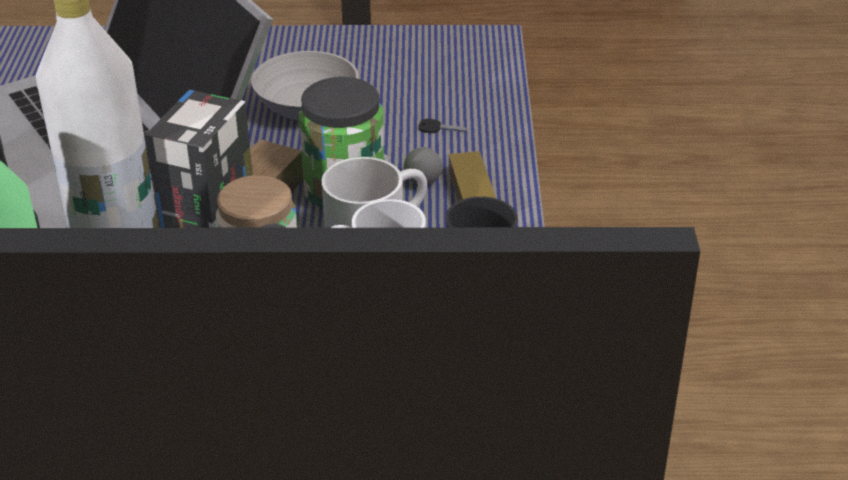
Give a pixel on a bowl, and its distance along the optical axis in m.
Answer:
[294, 77], 1.629 m

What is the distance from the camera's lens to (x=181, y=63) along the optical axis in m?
1.522

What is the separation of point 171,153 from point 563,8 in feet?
7.906

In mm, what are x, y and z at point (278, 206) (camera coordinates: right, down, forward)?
(-136, -31, 1230)

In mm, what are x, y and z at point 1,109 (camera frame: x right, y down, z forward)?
(-507, -157, 1581)

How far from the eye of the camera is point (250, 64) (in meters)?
1.422

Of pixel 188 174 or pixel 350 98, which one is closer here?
pixel 188 174

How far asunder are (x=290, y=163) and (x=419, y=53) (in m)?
0.337

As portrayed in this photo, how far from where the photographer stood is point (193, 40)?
1.507 m

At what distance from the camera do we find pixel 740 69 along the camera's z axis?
328.8 cm

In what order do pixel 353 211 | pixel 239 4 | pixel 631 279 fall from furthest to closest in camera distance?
pixel 239 4
pixel 353 211
pixel 631 279

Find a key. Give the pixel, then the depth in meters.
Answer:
(436, 126), 1.563 meters

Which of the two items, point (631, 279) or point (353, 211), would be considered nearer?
point (631, 279)

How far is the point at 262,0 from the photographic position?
3.586 meters

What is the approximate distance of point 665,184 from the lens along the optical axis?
2.901 meters

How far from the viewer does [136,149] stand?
4.115 feet

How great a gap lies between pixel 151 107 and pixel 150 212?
0.293m

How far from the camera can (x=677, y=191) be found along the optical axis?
113.38 inches

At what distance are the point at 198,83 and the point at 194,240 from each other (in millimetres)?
862
